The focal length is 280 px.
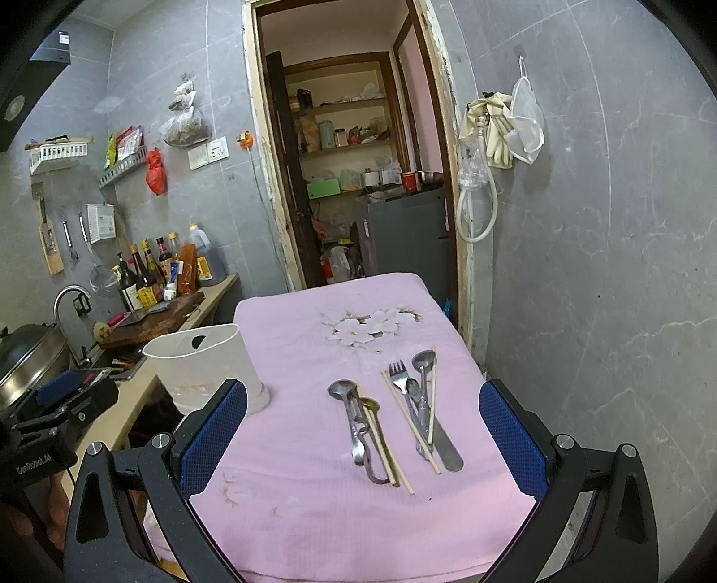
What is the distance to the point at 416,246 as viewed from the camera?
1427 millimetres

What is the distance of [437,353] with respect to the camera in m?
0.429

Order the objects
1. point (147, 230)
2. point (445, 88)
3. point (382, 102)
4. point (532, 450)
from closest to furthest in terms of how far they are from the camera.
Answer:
point (532, 450)
point (445, 88)
point (147, 230)
point (382, 102)

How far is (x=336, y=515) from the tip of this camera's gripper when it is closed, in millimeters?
184

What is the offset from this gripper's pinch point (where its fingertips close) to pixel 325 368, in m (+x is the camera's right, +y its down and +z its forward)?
(-0.058, 0.072, 0.313)

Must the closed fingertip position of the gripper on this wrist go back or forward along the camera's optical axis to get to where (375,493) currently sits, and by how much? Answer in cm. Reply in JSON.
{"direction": "forward", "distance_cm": 10.0}

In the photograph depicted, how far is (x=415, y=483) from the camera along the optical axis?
0.773ft

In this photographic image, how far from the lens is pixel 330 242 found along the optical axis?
2116 mm

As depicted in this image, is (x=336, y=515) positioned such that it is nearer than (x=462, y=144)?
Yes

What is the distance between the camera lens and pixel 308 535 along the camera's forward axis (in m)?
0.184

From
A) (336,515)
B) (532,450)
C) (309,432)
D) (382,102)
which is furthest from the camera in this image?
(382,102)

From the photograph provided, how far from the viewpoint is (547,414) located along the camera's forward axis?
0.762 meters

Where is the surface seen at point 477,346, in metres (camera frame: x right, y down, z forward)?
(0.583, 0.221, 1.277)

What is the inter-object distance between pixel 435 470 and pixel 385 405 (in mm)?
120

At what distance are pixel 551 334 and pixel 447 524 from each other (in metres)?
0.771

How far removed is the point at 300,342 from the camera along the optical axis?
1.732 ft

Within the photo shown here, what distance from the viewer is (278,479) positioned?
252mm

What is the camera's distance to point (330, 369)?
1.435ft

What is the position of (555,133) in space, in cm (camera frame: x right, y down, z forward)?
(51.3, -44.3, 48.4)

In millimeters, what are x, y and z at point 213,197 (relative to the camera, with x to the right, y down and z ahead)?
(-563, -402, 894)

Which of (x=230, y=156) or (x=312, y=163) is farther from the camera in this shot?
(x=312, y=163)

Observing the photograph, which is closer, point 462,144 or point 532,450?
point 532,450

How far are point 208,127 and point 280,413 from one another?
102.0 centimetres

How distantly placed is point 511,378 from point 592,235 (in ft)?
2.455

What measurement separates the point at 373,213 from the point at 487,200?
58.5 cm

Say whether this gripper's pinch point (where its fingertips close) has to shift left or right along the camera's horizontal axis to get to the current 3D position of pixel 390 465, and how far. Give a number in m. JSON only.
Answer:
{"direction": "right", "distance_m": 0.032}

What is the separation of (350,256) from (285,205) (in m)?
1.071
